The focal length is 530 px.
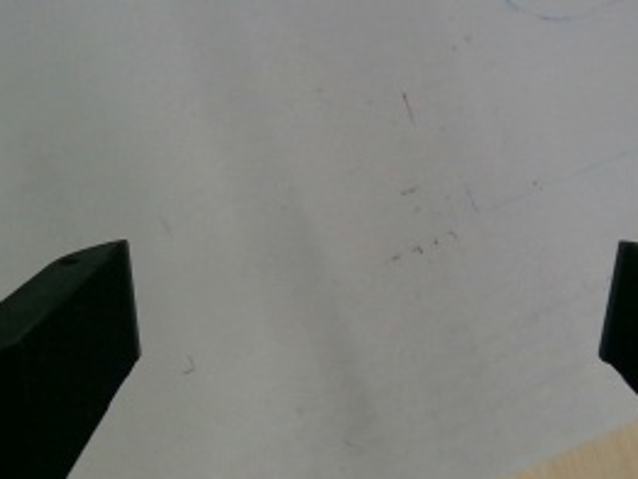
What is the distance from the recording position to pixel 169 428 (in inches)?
9.36

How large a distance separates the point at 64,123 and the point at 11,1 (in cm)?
6.0

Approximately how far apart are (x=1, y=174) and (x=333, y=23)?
165 millimetres

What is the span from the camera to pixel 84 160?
23.7 centimetres

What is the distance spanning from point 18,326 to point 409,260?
19.7cm

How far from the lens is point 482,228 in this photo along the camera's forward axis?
25.1 cm

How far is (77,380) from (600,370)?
249mm

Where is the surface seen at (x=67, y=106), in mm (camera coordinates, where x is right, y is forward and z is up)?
(-113, 237, 60)

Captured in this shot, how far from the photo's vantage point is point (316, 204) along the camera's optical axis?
0.245 meters

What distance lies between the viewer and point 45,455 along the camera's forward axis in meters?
0.070

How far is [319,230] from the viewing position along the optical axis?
24.5cm

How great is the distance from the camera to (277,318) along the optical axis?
24.2 centimetres

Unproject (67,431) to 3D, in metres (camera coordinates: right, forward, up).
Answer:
(-0.036, 0.075, -0.027)

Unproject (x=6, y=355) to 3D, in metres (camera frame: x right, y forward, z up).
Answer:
(-0.037, 0.063, -0.014)

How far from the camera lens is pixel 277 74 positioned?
0.245 metres

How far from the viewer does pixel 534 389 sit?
251mm

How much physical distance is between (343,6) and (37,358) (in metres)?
0.224
